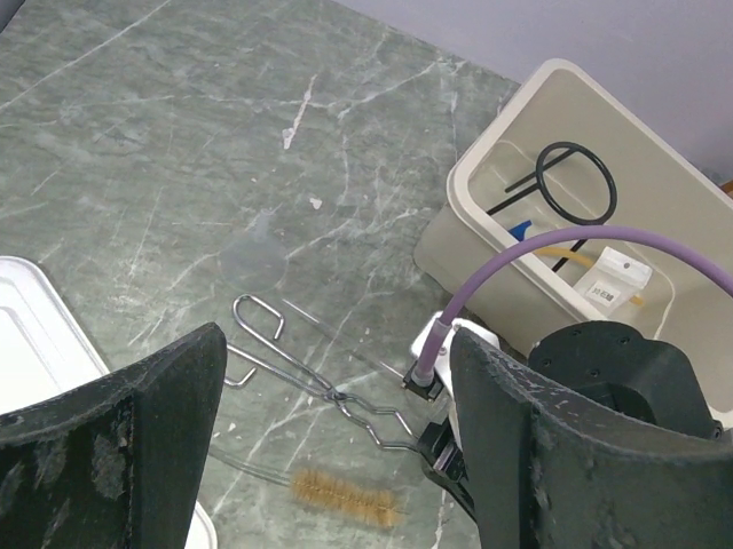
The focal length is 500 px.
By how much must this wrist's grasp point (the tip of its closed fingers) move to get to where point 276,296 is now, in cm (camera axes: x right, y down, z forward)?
(-7.2, 0.2, 29.4)

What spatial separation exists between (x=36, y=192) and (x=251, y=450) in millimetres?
281

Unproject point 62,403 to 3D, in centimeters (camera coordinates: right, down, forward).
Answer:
(-5.4, 2.3, 8.5)

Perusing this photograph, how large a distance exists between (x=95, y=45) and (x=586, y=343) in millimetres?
505

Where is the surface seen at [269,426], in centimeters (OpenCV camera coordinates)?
(-8.0, 12.5, 40.4)

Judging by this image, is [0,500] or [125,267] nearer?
[0,500]

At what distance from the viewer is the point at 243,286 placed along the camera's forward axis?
43.7 centimetres

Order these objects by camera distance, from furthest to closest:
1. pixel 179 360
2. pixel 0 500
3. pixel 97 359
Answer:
pixel 97 359 > pixel 179 360 > pixel 0 500

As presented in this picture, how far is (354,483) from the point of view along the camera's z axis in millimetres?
410

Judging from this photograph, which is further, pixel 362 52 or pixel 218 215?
pixel 362 52

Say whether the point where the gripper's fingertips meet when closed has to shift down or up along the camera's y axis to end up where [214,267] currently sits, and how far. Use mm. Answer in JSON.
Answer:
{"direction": "up", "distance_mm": 25}

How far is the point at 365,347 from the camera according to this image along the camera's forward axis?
1.486 feet

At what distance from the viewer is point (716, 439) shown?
0.769ft

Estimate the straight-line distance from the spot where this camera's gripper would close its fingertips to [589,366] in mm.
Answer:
148

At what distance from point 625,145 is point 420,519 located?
384 millimetres

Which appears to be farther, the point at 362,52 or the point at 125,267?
the point at 362,52

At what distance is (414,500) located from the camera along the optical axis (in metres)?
0.420

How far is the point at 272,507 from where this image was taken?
15.12 inches

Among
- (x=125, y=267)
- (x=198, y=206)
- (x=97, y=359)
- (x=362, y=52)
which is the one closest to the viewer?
(x=97, y=359)

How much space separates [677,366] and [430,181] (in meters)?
0.356

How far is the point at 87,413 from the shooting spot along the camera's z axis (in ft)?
0.259

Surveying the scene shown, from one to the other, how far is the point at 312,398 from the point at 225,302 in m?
0.112

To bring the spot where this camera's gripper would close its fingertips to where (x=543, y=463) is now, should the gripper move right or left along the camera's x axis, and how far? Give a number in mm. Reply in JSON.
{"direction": "right", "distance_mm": 36}

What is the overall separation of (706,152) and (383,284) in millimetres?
519

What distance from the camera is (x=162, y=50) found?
492 millimetres

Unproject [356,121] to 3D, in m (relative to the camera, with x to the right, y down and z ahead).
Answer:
(-0.011, -0.166, 0.537)

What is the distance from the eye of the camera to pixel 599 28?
0.554m
